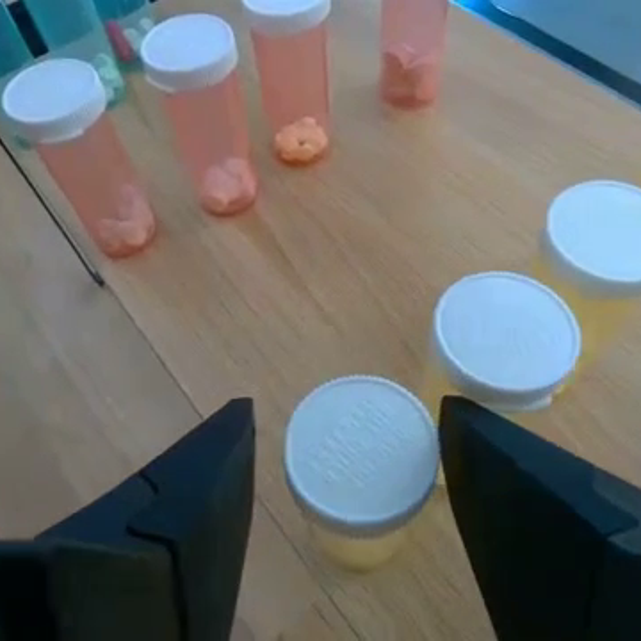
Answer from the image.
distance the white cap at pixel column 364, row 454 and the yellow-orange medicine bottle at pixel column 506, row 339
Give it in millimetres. about 33 millimetres
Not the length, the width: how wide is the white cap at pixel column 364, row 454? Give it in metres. about 0.027 metres
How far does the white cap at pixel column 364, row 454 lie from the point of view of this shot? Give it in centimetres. about 10.1 centimetres
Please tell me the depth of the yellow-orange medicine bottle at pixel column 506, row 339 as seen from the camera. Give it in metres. about 0.104 metres
